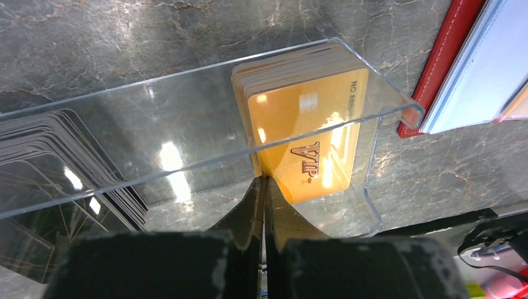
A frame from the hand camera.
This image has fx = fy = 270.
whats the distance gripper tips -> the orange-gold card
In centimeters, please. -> 2.7 centimeters
